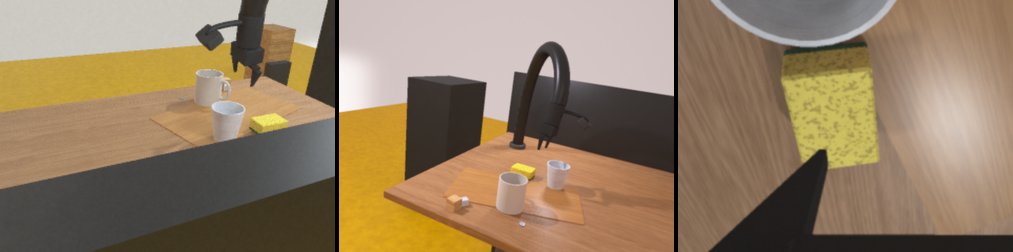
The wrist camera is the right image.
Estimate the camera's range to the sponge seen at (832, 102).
28.8 centimetres
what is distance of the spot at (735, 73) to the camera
31.5 centimetres
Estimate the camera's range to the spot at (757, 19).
19.1 centimetres
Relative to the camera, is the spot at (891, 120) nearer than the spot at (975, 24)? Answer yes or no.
No
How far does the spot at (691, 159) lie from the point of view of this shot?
36.8 centimetres
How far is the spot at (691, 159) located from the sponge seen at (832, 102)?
14.6 centimetres
